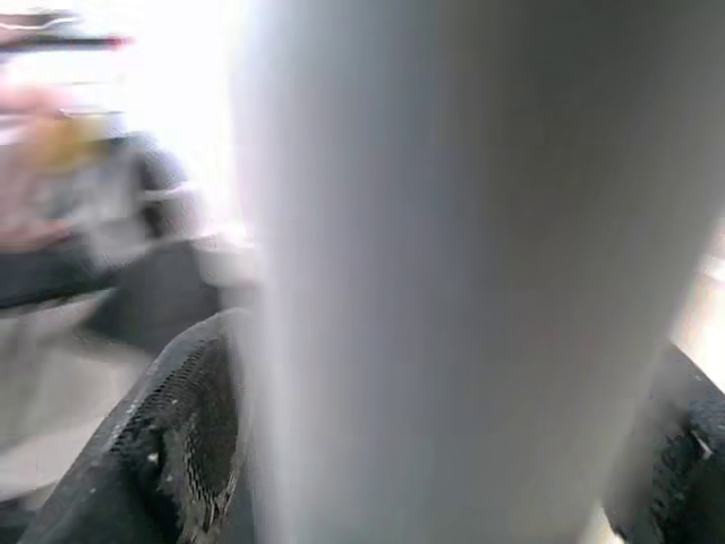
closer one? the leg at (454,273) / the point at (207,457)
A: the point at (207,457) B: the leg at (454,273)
B
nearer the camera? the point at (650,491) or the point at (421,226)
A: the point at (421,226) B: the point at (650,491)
A
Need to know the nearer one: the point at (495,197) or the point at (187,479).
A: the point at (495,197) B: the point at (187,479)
A
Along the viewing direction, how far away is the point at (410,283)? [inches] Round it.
2 in
